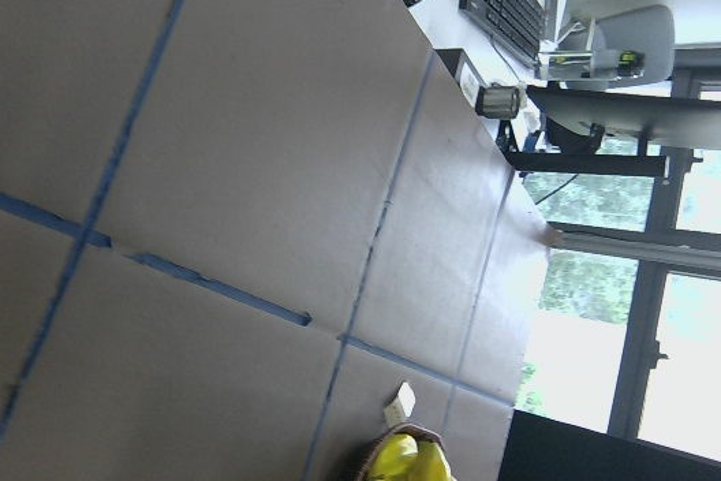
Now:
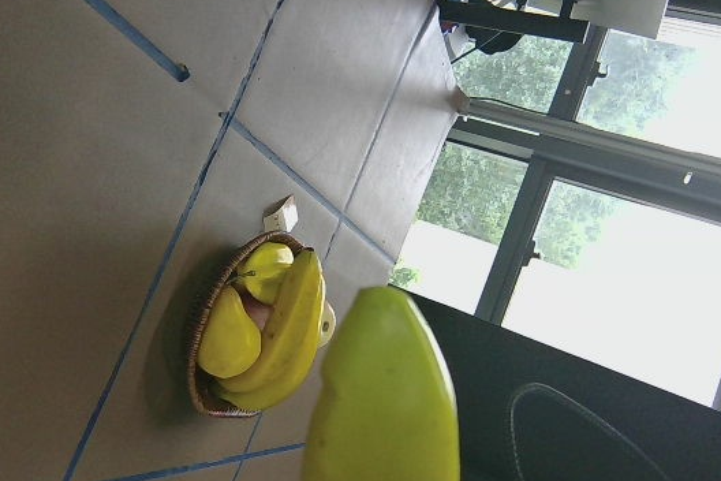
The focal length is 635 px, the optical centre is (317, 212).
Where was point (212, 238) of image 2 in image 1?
[341, 442]
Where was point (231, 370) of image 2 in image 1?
out of view
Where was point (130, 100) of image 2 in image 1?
[268, 356]
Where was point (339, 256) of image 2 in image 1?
[457, 418]
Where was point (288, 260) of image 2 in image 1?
[412, 450]
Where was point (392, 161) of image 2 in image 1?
[495, 315]
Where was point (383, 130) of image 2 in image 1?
[482, 292]
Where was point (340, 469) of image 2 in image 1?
out of view
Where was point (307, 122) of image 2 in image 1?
[412, 313]
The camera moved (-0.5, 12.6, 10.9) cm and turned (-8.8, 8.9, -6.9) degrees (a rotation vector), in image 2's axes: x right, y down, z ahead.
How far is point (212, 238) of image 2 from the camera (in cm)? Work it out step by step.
In image 1: (341, 442)
Lens distortion: small
Without the rotation = (341, 442) rotated by (8.8, -8.9, 6.9) degrees = (222, 334)
Parallax in y = 334 − 238 = 96 px
Pixels from centre = 334 − 212 = 122 px
Depth = (focal length × move down − pixels from centre × move ahead) ÷ parallax = (635 × 12.6 − 122 × 10.9) ÷ 96 = (8001 − 1329.8) ÷ 96 = 6671.2 ÷ 96 = 69.5 cm
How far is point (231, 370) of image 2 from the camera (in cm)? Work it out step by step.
In image 1: out of view, so can't triangulate
Depth by eye ≈ 66.5 cm
